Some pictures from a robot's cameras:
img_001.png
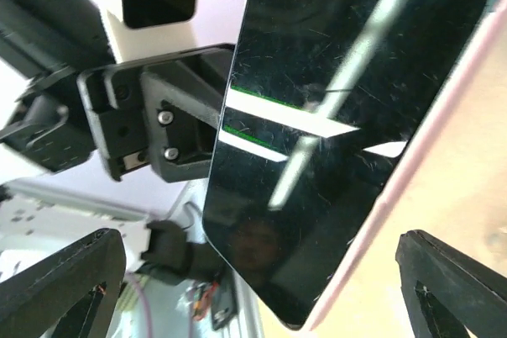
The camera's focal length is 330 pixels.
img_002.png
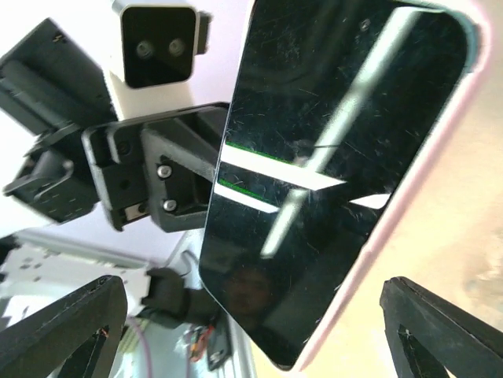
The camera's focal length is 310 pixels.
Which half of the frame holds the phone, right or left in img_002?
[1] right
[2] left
1
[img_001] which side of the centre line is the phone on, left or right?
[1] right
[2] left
1
